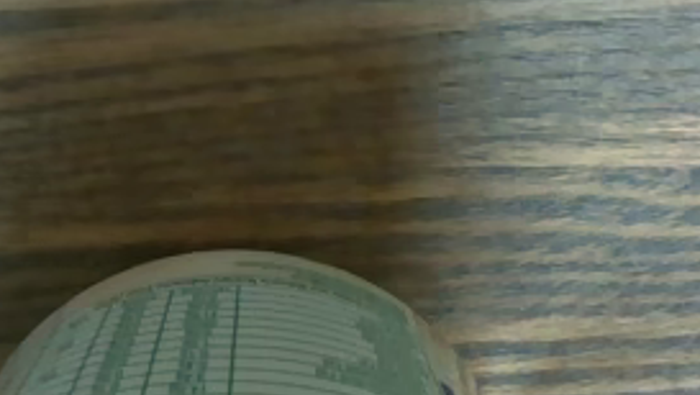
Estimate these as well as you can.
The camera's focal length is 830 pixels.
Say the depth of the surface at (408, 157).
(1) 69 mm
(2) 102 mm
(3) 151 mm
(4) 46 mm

(2) 102 mm

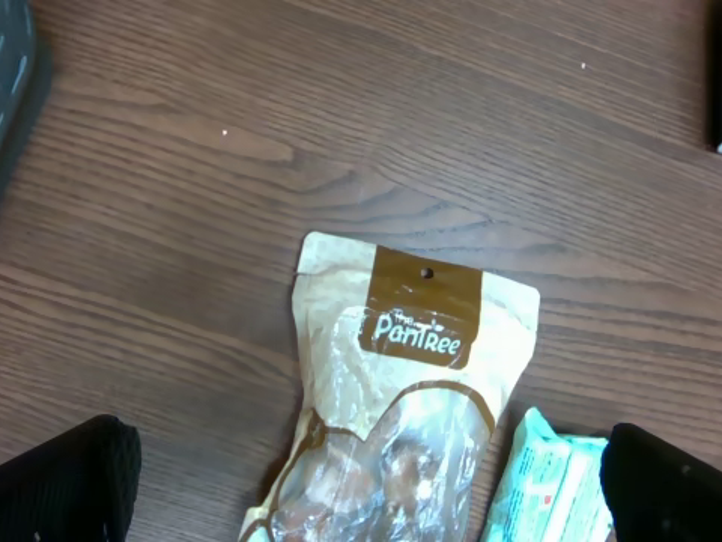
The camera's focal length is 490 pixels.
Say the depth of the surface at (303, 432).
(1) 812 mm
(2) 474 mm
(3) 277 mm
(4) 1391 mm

(3) 277 mm

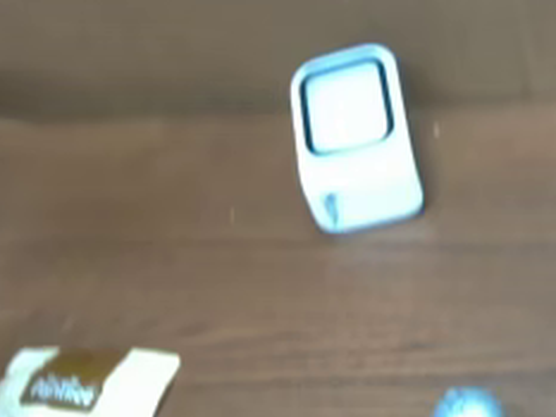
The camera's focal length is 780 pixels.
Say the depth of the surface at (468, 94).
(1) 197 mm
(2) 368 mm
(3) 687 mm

(3) 687 mm

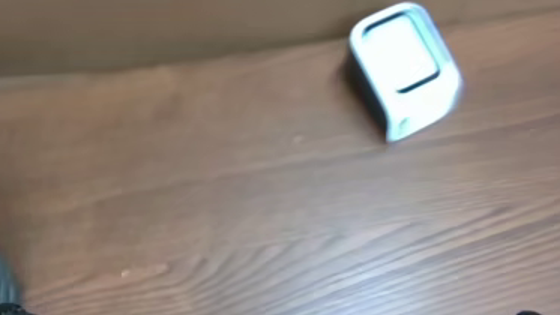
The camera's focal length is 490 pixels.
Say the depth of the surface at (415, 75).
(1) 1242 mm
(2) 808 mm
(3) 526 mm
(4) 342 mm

(3) 526 mm

